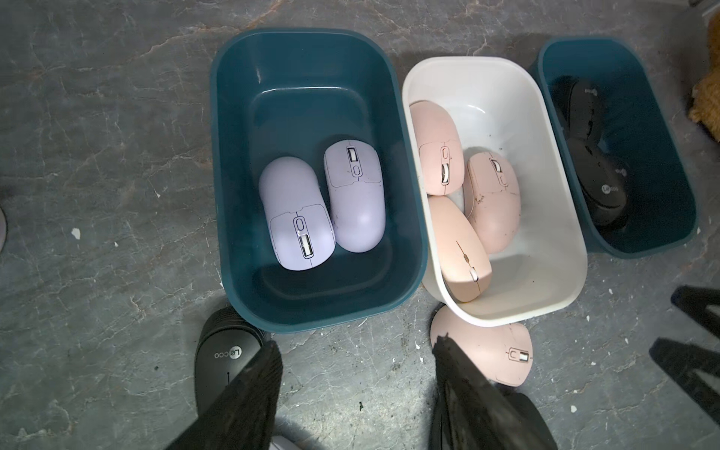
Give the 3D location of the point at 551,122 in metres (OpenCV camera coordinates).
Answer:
(0.205, -0.092, 0.269)

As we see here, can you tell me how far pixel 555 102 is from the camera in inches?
13.15

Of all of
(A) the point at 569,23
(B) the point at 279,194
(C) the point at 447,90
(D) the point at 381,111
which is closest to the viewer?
(B) the point at 279,194

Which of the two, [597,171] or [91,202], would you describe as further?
[597,171]

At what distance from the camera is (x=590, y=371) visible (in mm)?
295

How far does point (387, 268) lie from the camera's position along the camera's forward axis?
0.26 m

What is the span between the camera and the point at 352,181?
0.801 feet

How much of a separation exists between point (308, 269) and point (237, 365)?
0.309ft

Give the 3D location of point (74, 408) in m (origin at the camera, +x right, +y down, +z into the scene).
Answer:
(-0.236, 0.151, 0.209)

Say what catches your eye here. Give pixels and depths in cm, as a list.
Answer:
- white box (506, 77): 28.1 cm

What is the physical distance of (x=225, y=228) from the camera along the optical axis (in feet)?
0.63

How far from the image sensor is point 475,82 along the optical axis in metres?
0.29

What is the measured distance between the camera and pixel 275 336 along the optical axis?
0.24 metres

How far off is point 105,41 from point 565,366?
23.99 inches

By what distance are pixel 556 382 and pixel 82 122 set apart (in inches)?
22.19

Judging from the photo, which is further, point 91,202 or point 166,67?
point 166,67

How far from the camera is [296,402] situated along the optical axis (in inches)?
9.33

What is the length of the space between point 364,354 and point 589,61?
438 millimetres
